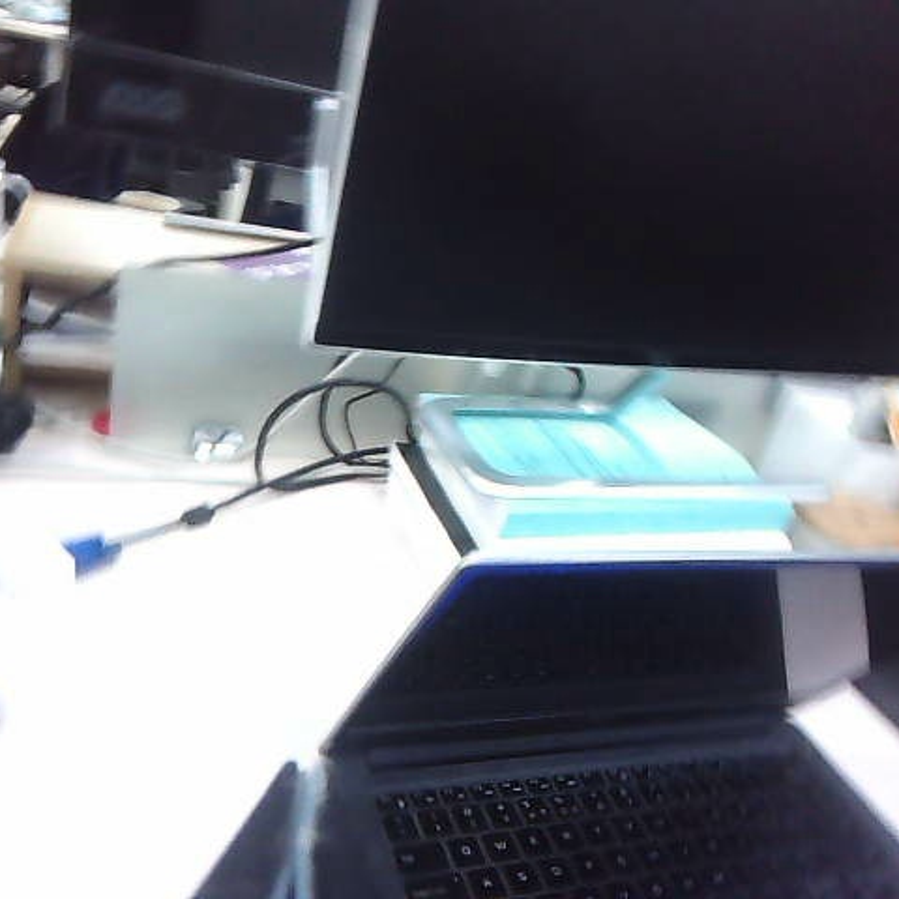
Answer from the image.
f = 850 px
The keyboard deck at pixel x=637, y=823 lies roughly 42 cm from the fingertips.
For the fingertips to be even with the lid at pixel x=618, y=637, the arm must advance 22 cm.
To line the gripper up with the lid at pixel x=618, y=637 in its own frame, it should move 11 cm to the right and 17 cm down.
